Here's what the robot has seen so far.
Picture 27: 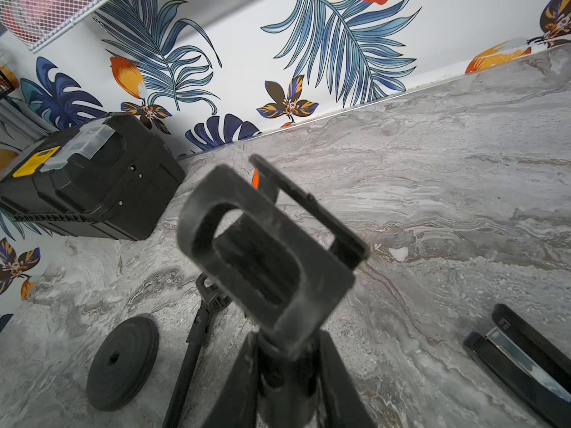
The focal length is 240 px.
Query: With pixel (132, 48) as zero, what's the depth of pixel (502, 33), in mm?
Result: -97 mm.
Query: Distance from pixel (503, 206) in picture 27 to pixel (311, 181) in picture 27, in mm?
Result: 260 mm.
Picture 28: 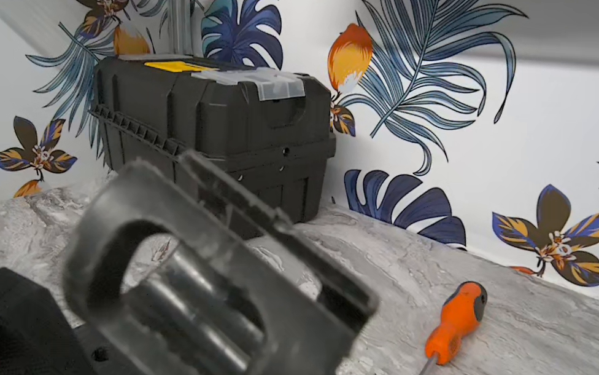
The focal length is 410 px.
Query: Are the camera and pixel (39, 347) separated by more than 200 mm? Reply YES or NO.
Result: NO.
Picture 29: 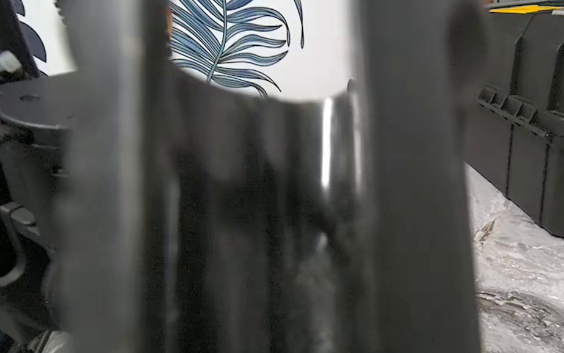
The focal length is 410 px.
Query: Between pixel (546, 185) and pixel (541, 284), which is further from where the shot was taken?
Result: Pixel (546, 185).
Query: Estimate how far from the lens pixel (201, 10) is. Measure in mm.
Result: 652 mm.
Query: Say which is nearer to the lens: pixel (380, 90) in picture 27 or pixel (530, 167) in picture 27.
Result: Pixel (530, 167) in picture 27.
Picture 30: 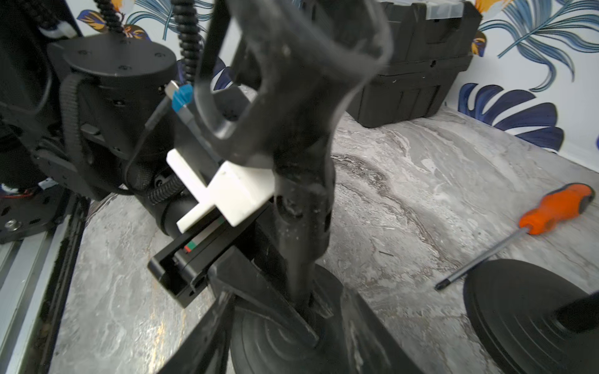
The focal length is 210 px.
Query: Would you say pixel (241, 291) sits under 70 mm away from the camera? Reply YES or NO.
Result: NO.
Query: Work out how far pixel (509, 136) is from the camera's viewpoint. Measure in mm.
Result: 403 mm.
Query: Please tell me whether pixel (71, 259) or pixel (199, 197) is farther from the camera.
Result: Pixel (71, 259).
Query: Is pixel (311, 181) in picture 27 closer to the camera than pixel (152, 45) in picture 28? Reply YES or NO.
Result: YES.
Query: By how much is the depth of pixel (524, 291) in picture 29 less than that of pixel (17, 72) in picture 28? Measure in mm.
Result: 337 mm.
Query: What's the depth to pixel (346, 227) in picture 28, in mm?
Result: 610 mm.
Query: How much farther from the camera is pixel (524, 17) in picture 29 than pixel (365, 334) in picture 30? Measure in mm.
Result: 340 mm.
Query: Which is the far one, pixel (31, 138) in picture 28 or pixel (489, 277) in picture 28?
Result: Pixel (31, 138) in picture 28.
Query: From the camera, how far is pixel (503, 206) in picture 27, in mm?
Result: 274 mm.
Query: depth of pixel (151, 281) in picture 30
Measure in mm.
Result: 211 mm.
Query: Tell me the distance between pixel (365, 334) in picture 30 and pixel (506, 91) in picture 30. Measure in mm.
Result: 595 mm.
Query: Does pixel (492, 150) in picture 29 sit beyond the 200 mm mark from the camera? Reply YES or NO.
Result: YES.
